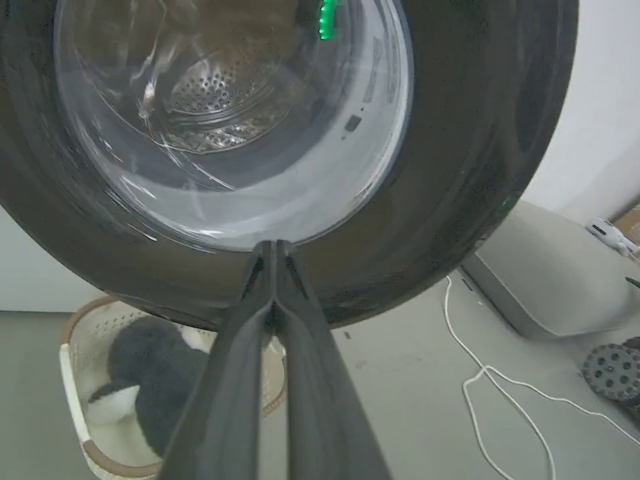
From where this photo was taken, how far away is pixel <2, 265> in mm? Number only.
383
Give me the depth of pixel <11, 259>. I need it in mm. Number only.
381
Estimate how far from the lens pixel <107, 413> is. I need it in mm. Number only.
418
Depth of pixel <106, 313> from the viewer in mm? Number only.
419
please estimate depth for pixel <132, 349>
I need it in mm. Number only.
463
